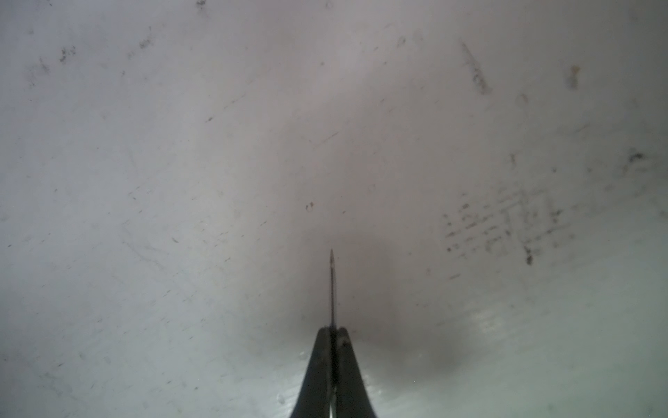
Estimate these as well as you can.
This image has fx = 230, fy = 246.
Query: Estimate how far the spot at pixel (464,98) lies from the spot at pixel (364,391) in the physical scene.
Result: 10.2 centimeters.
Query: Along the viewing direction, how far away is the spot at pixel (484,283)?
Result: 9.2 centimeters.
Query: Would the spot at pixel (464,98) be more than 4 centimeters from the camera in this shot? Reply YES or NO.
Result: YES.
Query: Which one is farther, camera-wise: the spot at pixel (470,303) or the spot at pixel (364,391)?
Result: The spot at pixel (470,303).
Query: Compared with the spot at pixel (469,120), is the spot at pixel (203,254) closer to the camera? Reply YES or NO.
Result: NO.
